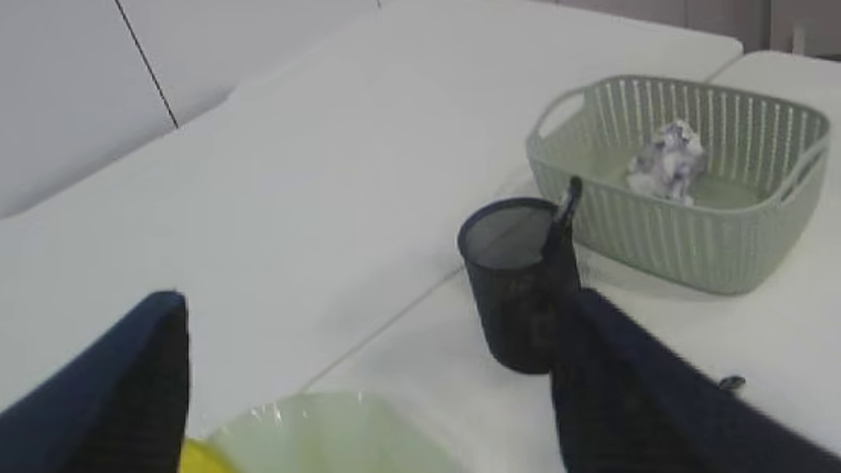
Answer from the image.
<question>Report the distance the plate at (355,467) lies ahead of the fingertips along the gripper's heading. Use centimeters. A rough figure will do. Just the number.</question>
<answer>30</answer>
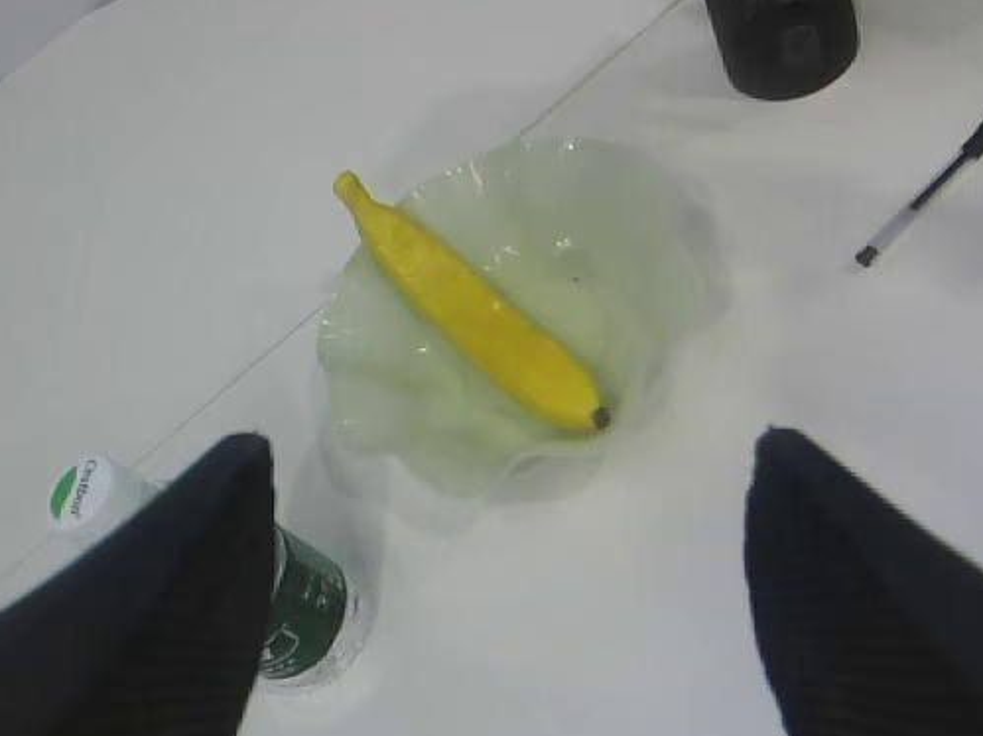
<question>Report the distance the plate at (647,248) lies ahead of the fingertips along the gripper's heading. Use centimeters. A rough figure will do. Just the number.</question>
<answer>39</answer>
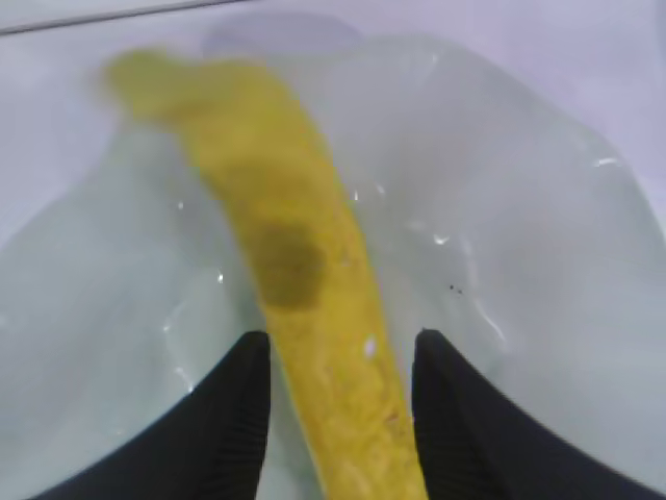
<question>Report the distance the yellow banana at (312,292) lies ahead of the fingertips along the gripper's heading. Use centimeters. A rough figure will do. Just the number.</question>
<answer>4</answer>
